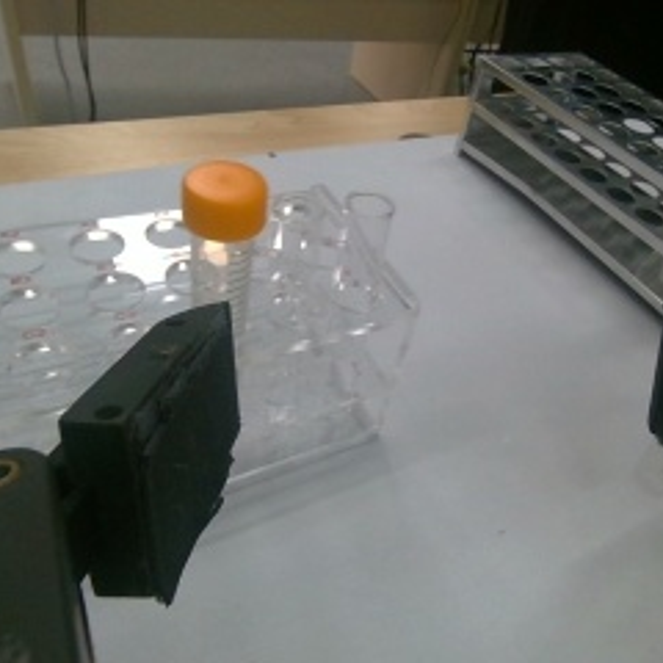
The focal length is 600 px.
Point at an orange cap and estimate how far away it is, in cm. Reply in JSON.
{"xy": [222, 186], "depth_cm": 14.4}
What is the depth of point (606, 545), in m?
0.234
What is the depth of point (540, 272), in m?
0.363
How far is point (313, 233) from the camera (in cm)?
22.4
